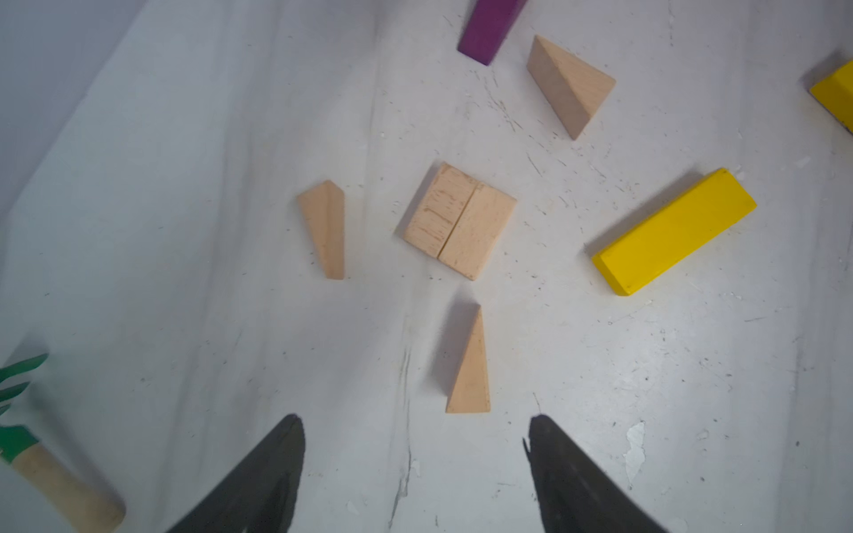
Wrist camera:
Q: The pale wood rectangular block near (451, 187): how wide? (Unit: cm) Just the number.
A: 2.9
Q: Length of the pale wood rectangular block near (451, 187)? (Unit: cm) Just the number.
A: 5.8
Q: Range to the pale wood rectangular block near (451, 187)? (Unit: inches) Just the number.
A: 8.3
